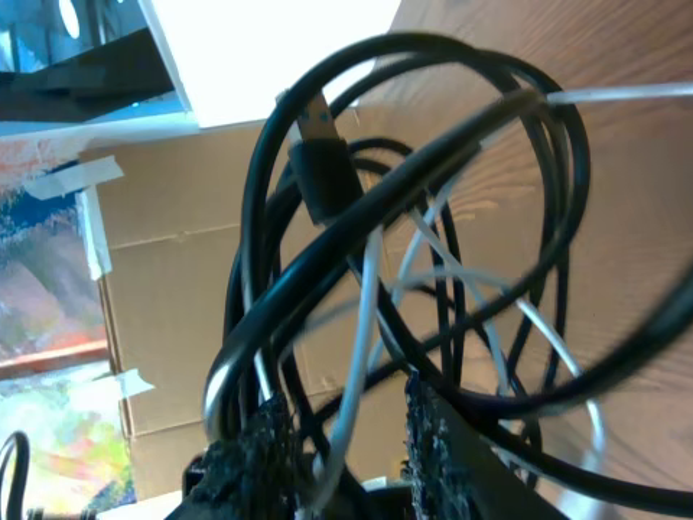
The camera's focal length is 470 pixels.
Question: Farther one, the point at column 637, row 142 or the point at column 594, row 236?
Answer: point at column 594, row 236

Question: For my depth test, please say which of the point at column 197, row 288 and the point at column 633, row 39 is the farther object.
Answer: point at column 197, row 288

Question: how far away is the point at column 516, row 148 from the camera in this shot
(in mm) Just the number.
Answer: 481

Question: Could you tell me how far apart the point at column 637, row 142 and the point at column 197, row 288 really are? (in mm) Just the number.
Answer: 828

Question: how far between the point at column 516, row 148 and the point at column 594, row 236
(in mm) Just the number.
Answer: 131

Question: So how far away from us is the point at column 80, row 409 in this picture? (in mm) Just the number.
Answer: 911

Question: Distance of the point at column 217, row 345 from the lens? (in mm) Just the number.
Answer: 960

